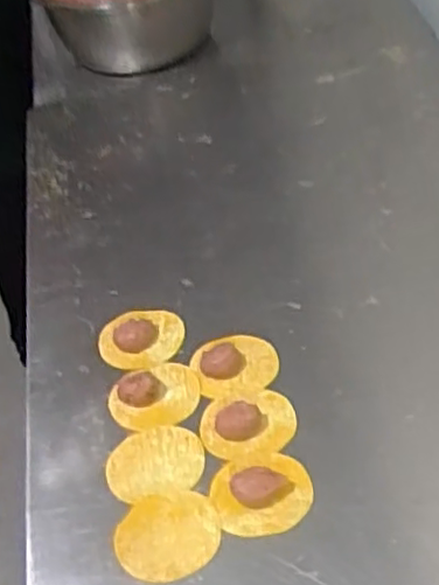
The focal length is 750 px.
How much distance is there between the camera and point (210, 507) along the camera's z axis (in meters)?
0.61

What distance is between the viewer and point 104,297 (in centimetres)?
81.8

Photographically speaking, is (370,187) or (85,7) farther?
(85,7)

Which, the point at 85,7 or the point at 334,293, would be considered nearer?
the point at 334,293

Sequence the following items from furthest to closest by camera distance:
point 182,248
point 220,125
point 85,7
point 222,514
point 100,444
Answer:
point 85,7, point 220,125, point 182,248, point 100,444, point 222,514

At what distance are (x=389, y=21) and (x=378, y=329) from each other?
59.9 centimetres

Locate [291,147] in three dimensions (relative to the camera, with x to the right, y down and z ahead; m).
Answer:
(0.095, -0.185, 0.992)

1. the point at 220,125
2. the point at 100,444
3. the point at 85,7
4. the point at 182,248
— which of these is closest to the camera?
the point at 100,444

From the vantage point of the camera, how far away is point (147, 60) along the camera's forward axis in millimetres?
1221

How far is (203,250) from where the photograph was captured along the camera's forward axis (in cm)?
87.8

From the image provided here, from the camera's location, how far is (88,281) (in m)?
0.85

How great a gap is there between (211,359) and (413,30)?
659 millimetres

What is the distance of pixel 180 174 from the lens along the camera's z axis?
0.96 meters

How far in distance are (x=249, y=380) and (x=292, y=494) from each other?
0.441 ft

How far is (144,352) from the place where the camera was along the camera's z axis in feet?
2.47

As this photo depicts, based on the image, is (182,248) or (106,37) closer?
(182,248)

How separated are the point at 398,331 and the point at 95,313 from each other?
312 millimetres

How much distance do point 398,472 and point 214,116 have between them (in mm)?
607

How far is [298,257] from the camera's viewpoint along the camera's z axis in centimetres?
82.0

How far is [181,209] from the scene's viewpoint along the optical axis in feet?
3.04

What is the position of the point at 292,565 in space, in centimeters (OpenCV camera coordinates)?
(5.6, 21.4, 56.2)

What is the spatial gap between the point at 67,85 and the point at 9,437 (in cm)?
76.9

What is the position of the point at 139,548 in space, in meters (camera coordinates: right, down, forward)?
(-0.065, 0.207, 0.595)
